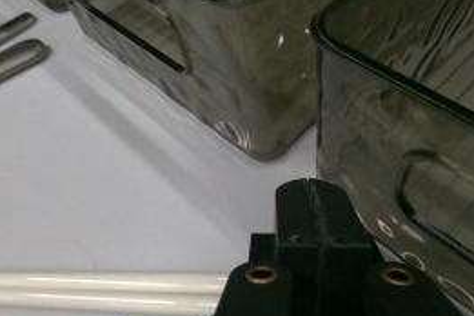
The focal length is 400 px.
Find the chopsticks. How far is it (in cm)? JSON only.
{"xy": [48, 291], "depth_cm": 14.6}
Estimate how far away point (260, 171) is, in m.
0.164
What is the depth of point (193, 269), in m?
0.145
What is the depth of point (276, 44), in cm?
12.1
